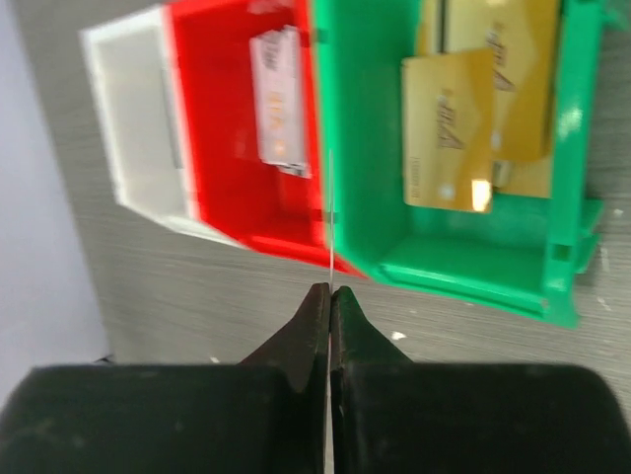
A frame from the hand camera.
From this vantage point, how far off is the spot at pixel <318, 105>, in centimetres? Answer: 21.0
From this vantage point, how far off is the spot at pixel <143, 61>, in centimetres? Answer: 36.6
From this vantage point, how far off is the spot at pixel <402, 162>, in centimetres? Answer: 26.0
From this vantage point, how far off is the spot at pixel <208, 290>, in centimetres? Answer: 47.8
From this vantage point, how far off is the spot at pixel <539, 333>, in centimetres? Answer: 24.7
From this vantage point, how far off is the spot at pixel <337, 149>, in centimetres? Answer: 21.3
